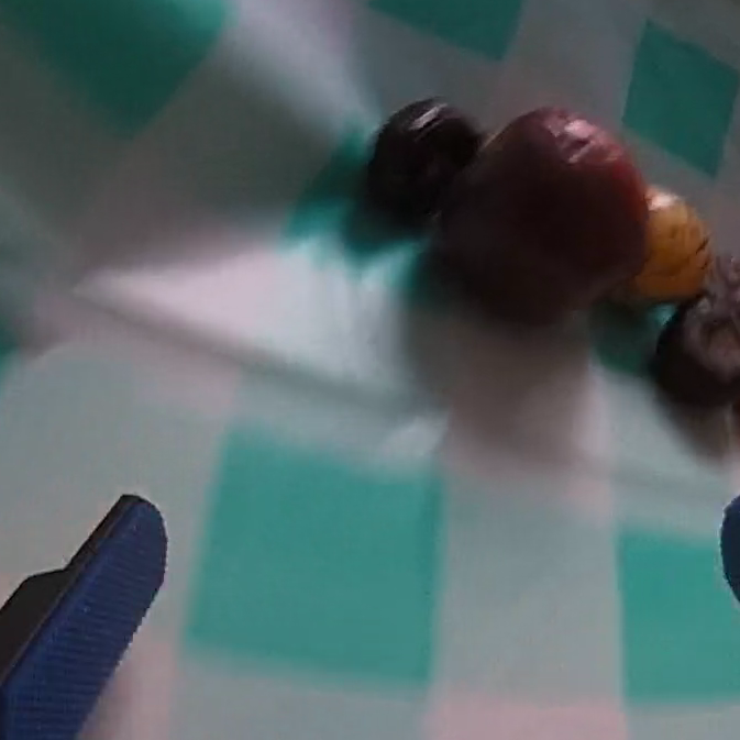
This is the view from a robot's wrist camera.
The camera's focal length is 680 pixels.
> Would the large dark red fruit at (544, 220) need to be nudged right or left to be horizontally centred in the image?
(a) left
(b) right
(a)
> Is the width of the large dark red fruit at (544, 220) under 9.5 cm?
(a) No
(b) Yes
(b)
